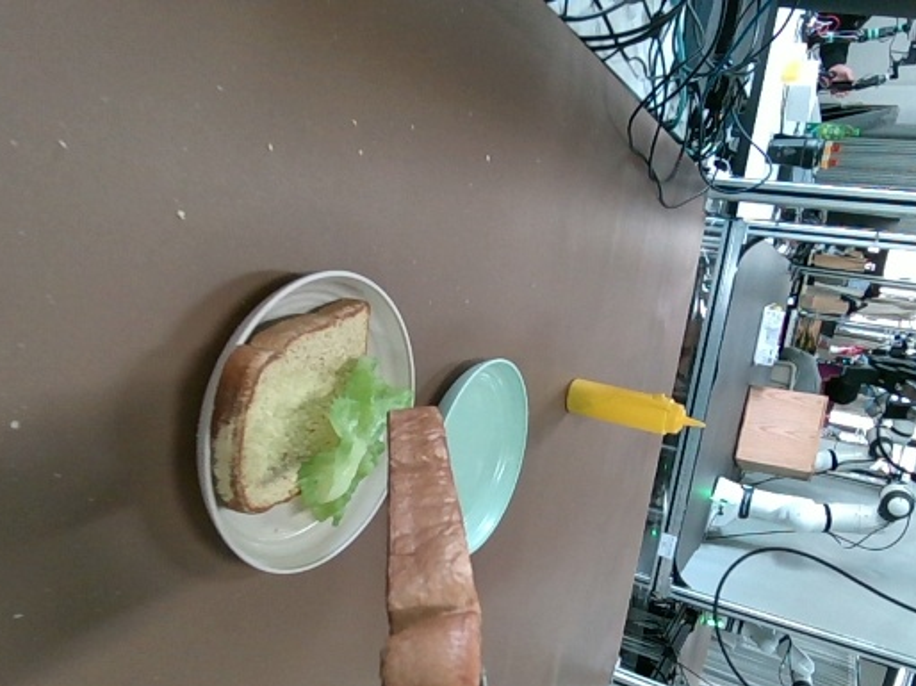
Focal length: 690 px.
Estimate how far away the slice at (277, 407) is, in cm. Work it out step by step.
Physical span ≈ 12.0 cm
Opposite edges: (242, 510), (310, 313)
Span in pixels = sqrt((310 - 242)^2 + (510 - 313)^2) = 208 px
Distance from the camera = focal length * physical span / span in pixels = 690 * 12.0 / 208 = 39.8 cm
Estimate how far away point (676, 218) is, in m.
1.260
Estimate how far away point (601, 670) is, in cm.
159.6
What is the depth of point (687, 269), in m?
1.438
